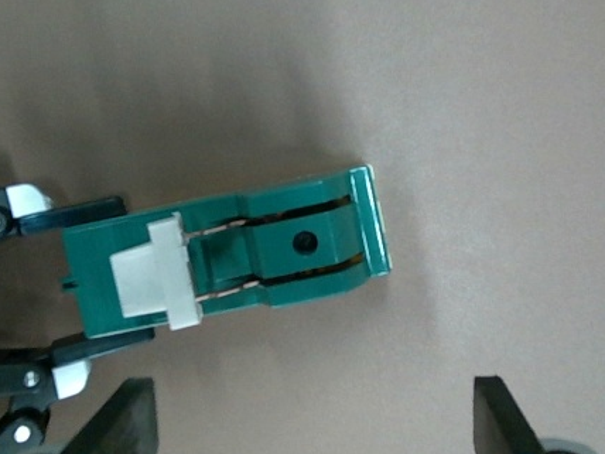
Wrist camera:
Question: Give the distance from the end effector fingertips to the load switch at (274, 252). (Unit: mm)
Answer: About 51 mm

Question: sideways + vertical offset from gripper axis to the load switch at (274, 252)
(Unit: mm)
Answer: Left: 15 mm and up: 37 mm

